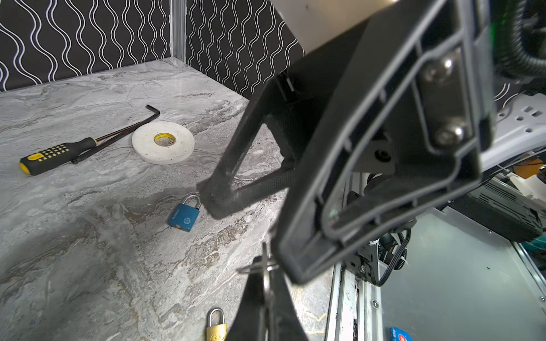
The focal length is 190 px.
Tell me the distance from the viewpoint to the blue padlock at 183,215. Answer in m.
0.311 metres
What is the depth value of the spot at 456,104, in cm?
6.1 centimetres
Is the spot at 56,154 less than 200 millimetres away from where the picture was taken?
No
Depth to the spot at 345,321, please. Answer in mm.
293 millimetres
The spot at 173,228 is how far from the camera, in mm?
307 millimetres
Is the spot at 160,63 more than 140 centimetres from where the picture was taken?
No
